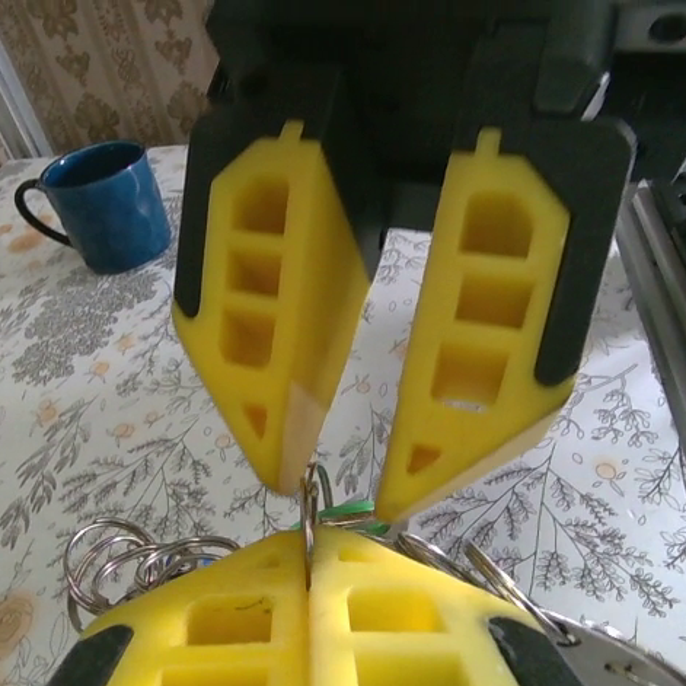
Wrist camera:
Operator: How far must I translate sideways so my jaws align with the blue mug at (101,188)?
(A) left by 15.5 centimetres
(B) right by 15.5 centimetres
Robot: (A)
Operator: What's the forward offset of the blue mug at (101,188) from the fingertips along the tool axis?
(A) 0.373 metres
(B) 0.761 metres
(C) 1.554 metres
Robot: (A)
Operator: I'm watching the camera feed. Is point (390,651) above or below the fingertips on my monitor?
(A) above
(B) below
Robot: (B)
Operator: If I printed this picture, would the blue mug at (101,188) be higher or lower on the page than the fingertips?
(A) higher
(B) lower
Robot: (A)
